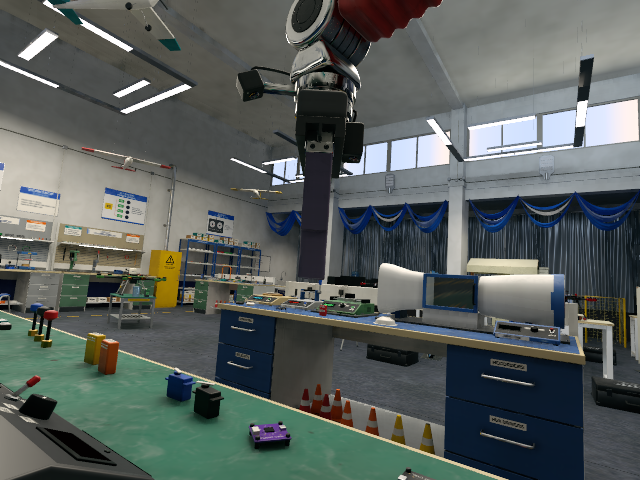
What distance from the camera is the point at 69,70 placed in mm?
7976

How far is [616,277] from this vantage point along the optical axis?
29.245 feet

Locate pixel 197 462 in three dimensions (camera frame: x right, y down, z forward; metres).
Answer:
(-0.134, 0.243, 0.388)

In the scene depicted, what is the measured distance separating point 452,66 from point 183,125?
739.7 cm

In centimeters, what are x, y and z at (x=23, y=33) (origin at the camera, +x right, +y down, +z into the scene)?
(-610.7, -425.3, 729.6)

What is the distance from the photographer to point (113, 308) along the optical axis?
8.43m

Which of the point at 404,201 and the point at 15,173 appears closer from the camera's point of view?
the point at 15,173

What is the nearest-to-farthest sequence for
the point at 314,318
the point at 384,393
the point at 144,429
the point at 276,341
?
1. the point at 144,429
2. the point at 314,318
3. the point at 276,341
4. the point at 384,393

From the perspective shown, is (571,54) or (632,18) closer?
(632,18)

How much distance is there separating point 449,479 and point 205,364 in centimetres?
398.0

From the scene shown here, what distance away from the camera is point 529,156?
28.292ft

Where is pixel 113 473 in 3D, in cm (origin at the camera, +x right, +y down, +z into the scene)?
(-16.7, 18.8, 28.6)

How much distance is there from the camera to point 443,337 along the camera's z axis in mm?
1558

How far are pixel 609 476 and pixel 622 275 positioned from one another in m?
9.06

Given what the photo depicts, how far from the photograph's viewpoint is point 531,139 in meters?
8.72

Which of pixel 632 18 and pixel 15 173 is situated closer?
pixel 632 18

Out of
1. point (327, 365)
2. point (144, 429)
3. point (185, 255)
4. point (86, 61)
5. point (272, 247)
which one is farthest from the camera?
point (272, 247)

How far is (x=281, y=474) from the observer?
37.5 cm

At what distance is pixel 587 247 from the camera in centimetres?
934.8

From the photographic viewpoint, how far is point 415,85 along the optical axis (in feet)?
28.55

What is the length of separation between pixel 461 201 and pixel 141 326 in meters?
7.75

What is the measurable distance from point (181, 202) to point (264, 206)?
346.4cm

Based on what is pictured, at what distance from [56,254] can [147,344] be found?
468.1cm
